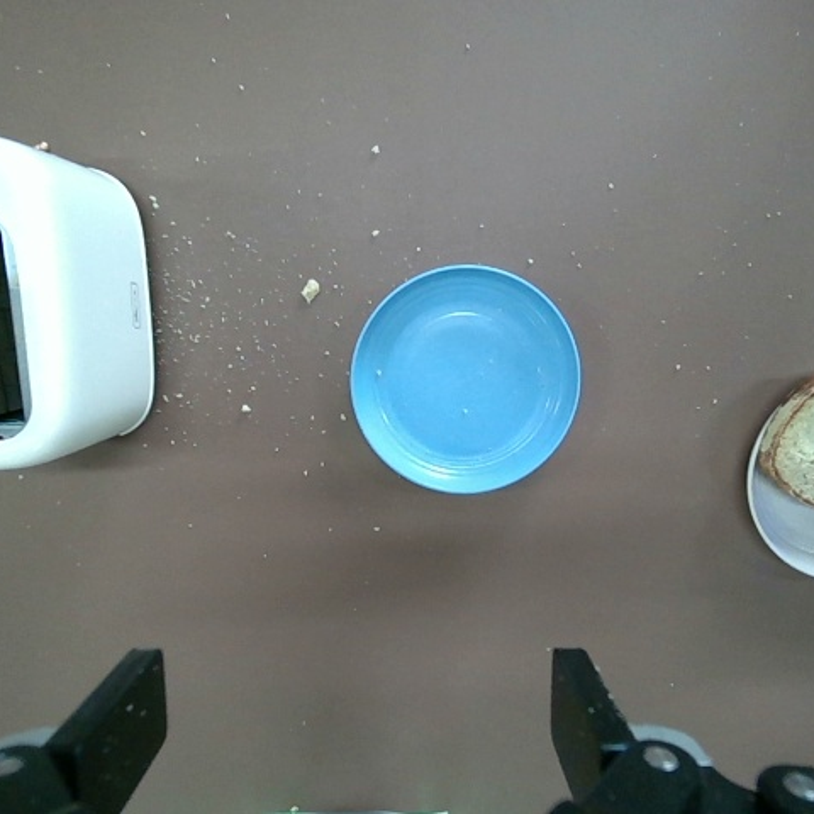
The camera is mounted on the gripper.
Counting pixel columns from the left edge, does the toaster @ (36, 236) come after the middle column?
=> no
Is the toaster @ (36, 236) closer to the right or left edge of the photo?
=> left
